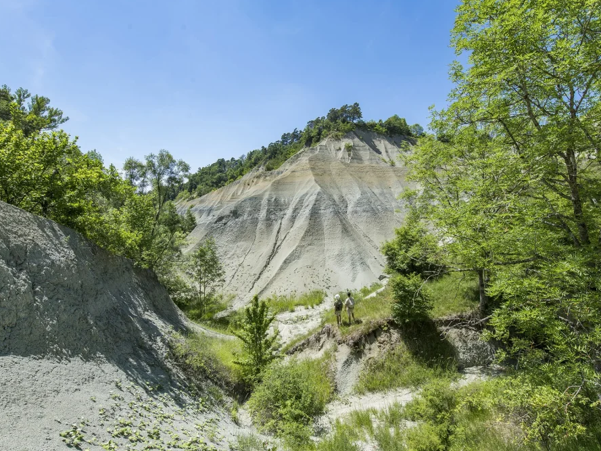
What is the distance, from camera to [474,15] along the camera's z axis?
7599mm

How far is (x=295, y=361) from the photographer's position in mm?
11602

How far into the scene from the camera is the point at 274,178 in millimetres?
44178

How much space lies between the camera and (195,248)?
35.8 m

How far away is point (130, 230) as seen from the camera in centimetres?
1672

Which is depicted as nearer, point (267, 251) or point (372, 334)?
point (372, 334)

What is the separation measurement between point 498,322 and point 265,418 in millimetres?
7261

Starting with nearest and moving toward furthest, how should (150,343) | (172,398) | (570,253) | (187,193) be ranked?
1. (570,253)
2. (172,398)
3. (150,343)
4. (187,193)

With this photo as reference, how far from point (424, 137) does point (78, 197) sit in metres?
13.7

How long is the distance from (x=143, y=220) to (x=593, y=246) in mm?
18607

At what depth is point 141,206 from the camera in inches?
698

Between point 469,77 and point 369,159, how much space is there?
39694 mm

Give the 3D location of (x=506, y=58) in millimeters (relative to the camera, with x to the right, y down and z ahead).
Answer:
(4483, -3626, 6806)

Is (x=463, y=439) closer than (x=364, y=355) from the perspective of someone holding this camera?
Yes

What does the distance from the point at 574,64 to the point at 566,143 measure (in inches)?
61.2

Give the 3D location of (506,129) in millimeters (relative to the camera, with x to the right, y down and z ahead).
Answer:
(5032, -2339, 7628)

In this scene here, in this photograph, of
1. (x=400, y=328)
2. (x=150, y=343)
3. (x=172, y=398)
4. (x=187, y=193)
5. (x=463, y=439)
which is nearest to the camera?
(x=463, y=439)

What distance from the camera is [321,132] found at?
2178 inches

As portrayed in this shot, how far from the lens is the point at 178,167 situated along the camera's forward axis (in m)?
23.7

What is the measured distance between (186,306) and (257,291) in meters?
6.11

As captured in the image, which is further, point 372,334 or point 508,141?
point 372,334

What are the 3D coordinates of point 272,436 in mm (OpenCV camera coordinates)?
(-803, 6165, 9156)

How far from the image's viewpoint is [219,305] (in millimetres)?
26106
